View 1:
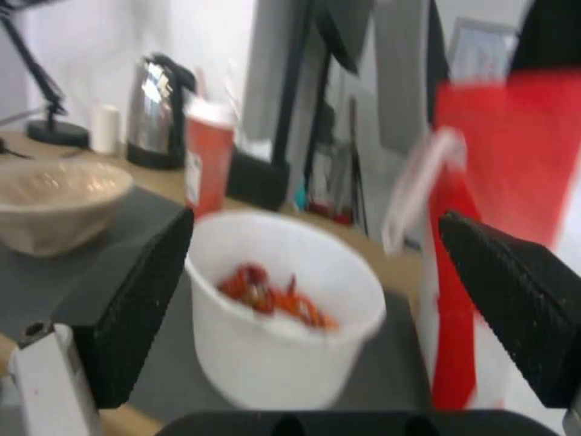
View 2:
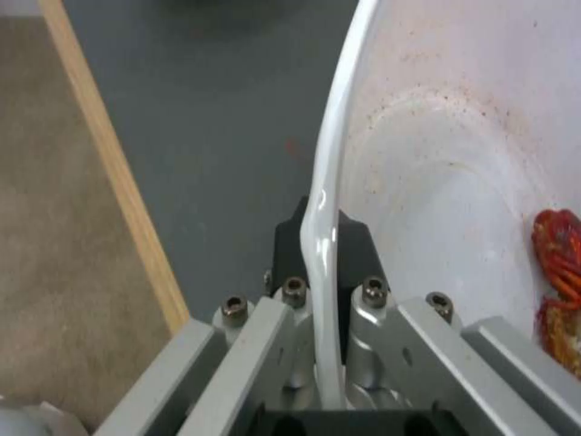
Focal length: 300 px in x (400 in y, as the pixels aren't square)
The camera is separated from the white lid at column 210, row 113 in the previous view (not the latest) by 46.0 cm.
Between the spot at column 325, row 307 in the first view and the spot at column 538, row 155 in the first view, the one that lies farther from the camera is the spot at column 325, row 307 in the first view.
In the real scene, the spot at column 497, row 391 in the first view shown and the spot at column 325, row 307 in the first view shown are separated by 22.3 cm, point to point.
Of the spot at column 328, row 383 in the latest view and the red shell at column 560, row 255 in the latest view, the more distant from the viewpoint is the red shell at column 560, row 255 in the latest view.
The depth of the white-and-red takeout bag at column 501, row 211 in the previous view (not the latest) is 25.4 cm.
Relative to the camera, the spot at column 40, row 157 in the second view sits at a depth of 102.0 cm.
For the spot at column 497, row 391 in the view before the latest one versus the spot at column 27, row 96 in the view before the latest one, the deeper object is the spot at column 27, row 96 in the view before the latest one.
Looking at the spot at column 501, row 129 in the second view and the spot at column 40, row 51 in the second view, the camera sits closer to the spot at column 501, row 129 in the second view.
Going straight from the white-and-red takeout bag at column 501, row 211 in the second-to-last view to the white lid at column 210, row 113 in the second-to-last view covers 39.2 cm.
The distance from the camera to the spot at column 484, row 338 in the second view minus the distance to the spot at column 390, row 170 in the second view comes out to -9.4 cm.
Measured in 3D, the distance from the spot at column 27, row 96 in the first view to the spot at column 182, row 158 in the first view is 70.4 cm.
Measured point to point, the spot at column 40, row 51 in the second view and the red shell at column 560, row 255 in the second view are 158.7 cm apart.
